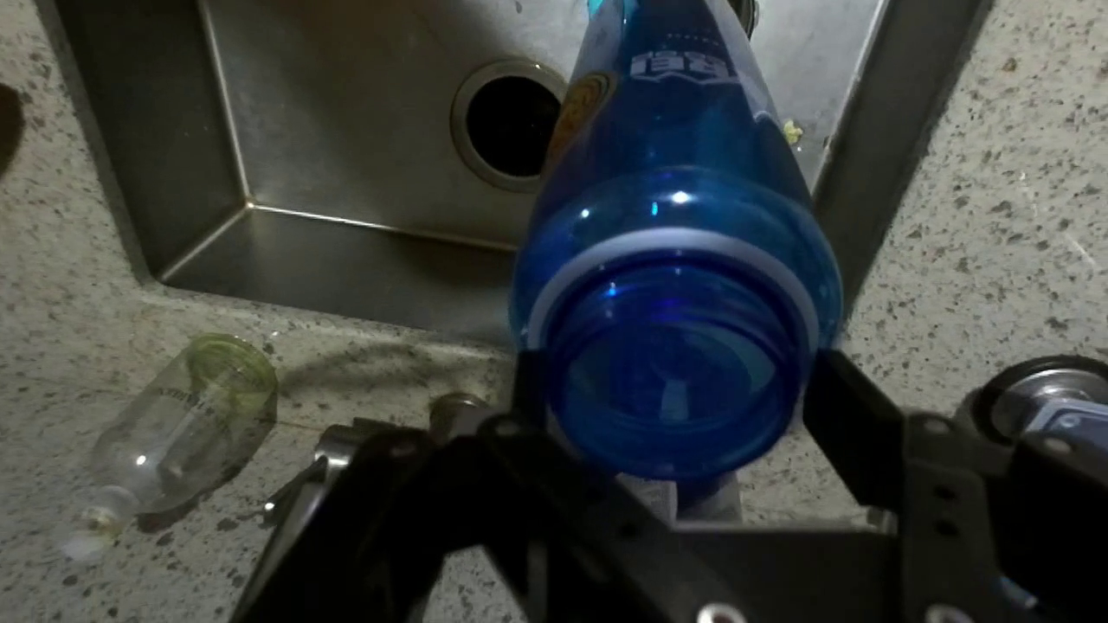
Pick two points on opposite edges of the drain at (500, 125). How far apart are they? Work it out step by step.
Actual size ≈ 10.8 cm
Endpoints: (485, 180), (520, 59)
Size in pixels = √((520 - 485)² + (180 - 59)²) = 126 px
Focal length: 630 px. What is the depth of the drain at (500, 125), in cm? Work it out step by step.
Depth = focal length × actual size / size in pixels = 630 × 10.8 / 126 = 54.0 cm
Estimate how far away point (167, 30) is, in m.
0.487
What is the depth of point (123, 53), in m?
0.448
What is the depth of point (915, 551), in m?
0.080
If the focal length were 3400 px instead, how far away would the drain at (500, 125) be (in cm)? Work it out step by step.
Depth = focal length × actual size / size in pixels = 3400 × 10.8 / 126 = 291.4 cm
